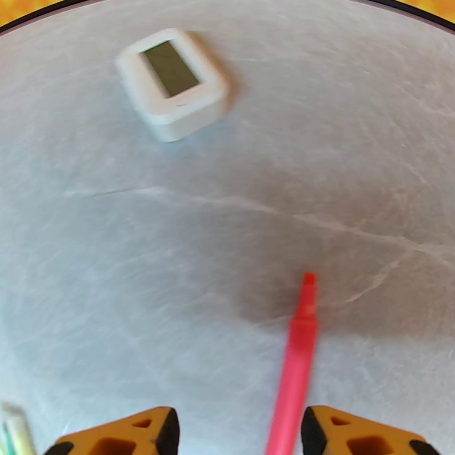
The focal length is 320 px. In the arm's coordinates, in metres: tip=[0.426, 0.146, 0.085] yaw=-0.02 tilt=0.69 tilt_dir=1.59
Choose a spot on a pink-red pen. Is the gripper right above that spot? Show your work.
Pink-red pen: pixel (293, 372)
Spot straight below the gripper: (241, 372)
Offset right in the picture ≈ 0.026 m
Offset up in the picture ≈ 0.002 m
Picture right, in the arm's axes = (cos(yaw), sin(yaw)) = (cos(-0.02), sin(-0.02)) = (1.000, -0.020)
Picture up, in the arm's axes = (-sin(yaw), cos(yaw)) = (0.020, 1.000)
Move = offset right × picture right + offset up × picture up = 0.026 × (1.000, -0.020) + 0.002 × (0.020, 1.000) = (0.026, 0.001) m
Goal = tip + move = (0.426, 0.146) + (0.026, 0.001) = (0.452, 0.147) m
Distance to move = √(0.026² + 0.001²) = 0.026 m
Lined up (within 0.02 m)? 0.026 ≥ 0.02, so no
